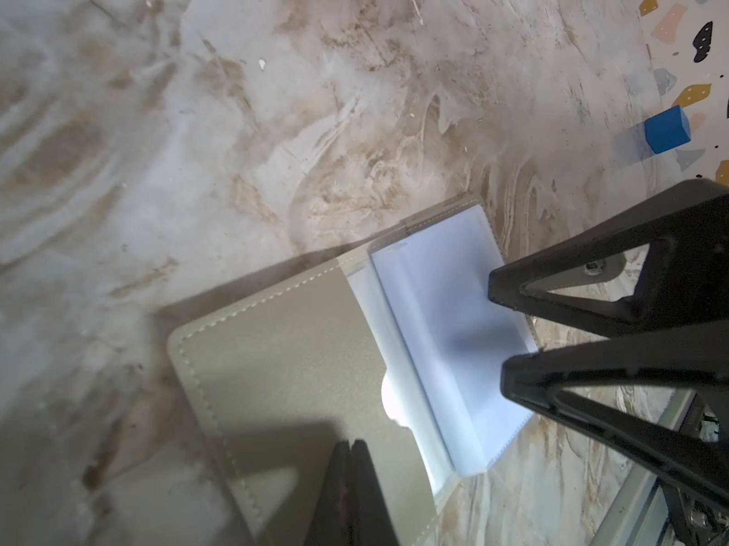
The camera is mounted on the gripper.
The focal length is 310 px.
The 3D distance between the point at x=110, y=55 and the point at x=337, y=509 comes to 13.2 cm.
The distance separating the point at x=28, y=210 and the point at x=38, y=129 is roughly 2.1 cm.
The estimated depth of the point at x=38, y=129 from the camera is 7.8 cm.
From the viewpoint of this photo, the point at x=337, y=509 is 6.6 cm away.
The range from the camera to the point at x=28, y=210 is 7.4 cm.
